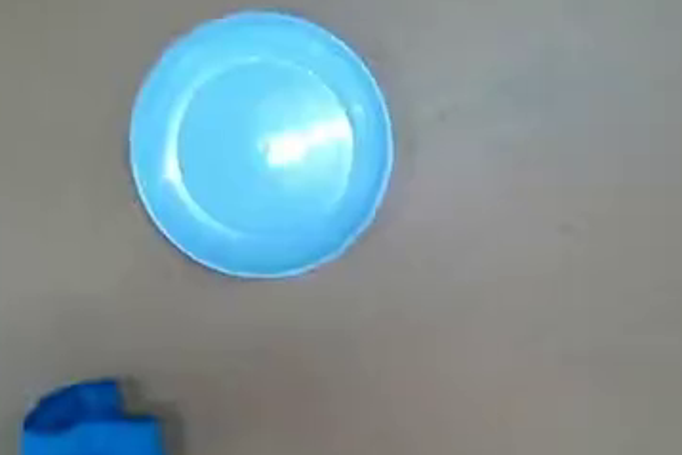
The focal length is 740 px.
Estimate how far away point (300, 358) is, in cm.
60.5
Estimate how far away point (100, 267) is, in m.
0.59
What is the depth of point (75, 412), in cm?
58.7
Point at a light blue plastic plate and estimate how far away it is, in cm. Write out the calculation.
Pixel: (261, 151)
Opposite edges: (260, 12), (260, 276)
Span in the image = 276 − 12 = 264 px
Actual span ≈ 19.8 cm
Depth = focal length × actual span / span in the image = 740 × 19.8 / 264 = 55.5 cm
